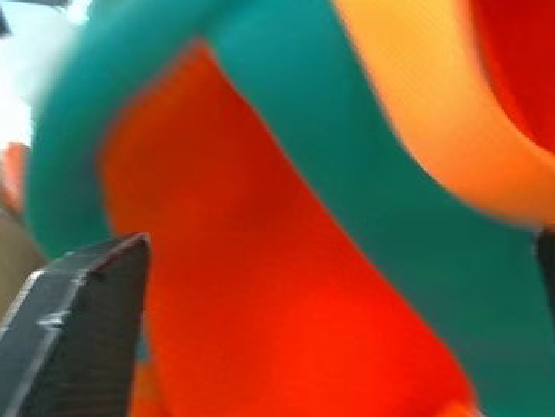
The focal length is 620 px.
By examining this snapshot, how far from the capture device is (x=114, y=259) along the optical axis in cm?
8.6

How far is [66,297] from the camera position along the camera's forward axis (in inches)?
2.87

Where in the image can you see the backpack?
(417, 165)

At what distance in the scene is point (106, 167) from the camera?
11.6 centimetres

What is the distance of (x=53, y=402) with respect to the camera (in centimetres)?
6.5

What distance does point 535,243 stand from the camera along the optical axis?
0.310ft

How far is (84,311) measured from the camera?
0.075 meters
